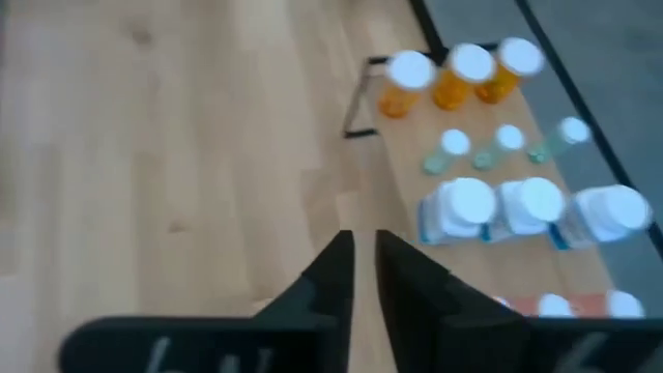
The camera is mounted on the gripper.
Between pixel (234, 234) and pixel (377, 37), what's the distance?
1) 16.7 in
2) 30.6 in
3) 56.3 in
4) 103.5 in
Answer: 1) 16.7 in
Between pixel (164, 258) and pixel (614, 171), what's the distance?
1) 45.0 in
2) 77.3 in
Answer: 2) 77.3 in
Between pixel (610, 77) and pixel (321, 204), what's the distance?
1) 38.1 in
2) 83.3 in
Answer: 2) 83.3 in
